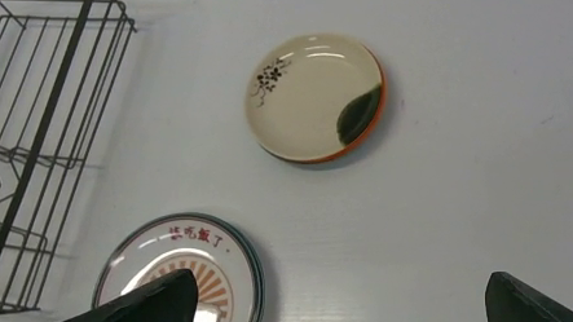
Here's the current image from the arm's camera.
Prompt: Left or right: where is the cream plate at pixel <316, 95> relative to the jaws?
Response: Left.

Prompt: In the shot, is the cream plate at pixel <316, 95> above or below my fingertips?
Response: Above.

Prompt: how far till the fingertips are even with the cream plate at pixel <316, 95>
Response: 38.1 cm.

